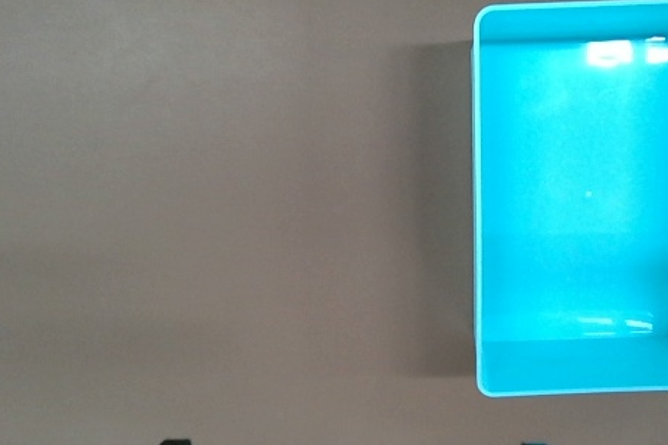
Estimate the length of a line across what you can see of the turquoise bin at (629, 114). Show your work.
Real size ≈ 31.8 cm
Opposite edges: (633, 0), (637, 389)
Apparent size = sqrt((637 - 633)^2 + (389 - 0)^2) = 389 px
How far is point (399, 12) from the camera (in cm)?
51.2
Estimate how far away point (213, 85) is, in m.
0.529
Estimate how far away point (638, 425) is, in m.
0.598
